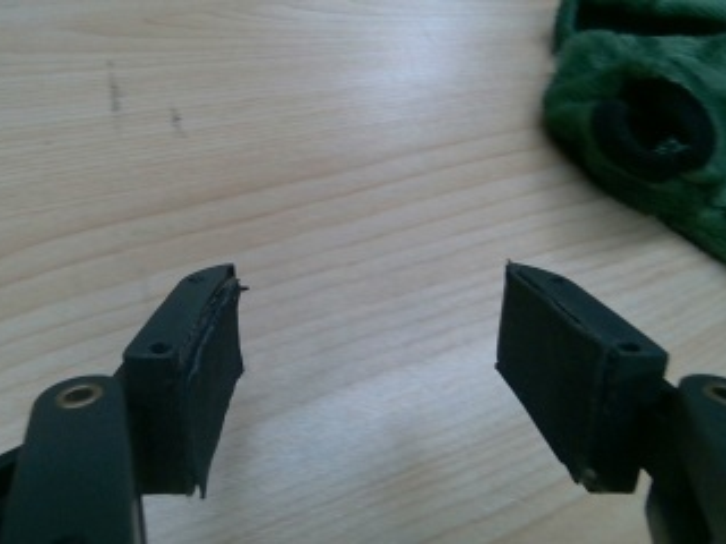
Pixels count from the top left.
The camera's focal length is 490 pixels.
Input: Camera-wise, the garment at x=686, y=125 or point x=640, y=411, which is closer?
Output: point x=640, y=411
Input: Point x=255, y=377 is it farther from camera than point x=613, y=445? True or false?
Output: true
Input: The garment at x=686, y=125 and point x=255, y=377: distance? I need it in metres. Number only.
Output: 0.150
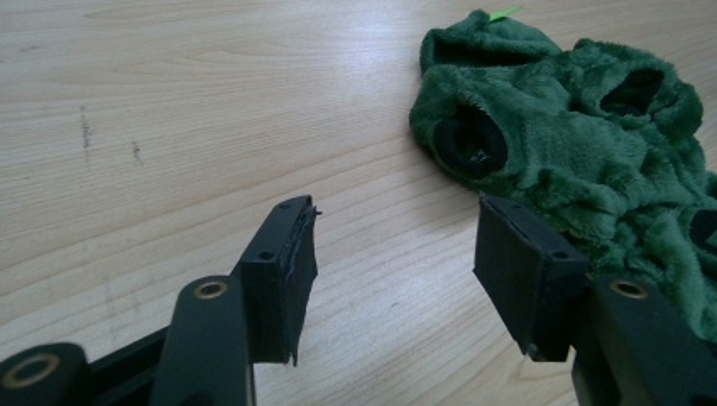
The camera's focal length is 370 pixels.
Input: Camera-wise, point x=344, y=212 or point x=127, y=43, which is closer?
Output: point x=344, y=212
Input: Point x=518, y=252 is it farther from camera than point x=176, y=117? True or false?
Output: false
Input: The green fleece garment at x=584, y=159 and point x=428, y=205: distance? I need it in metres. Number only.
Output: 0.082
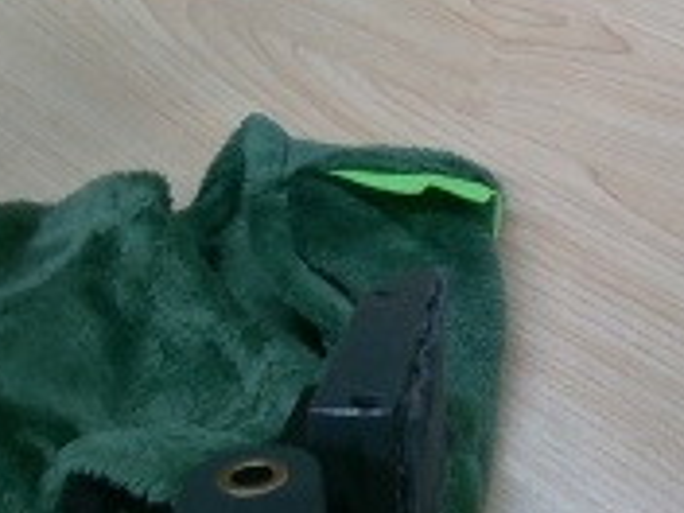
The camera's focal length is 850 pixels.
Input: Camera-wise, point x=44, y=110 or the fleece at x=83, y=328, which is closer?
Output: fleece at x=83, y=328
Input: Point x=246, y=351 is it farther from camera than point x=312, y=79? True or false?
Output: false
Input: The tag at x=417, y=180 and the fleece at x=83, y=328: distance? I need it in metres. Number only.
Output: 0.084
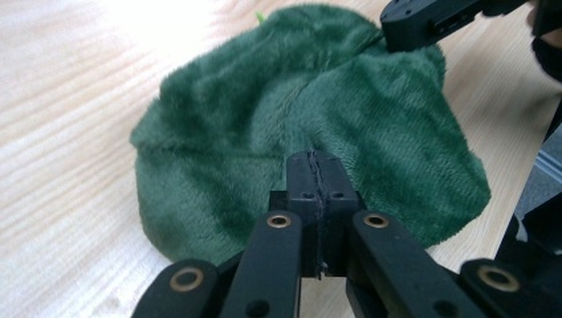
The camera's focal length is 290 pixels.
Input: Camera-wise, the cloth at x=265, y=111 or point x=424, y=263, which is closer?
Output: point x=424, y=263
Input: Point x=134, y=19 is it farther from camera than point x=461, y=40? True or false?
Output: false
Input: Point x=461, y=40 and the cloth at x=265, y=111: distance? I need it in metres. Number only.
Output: 0.237
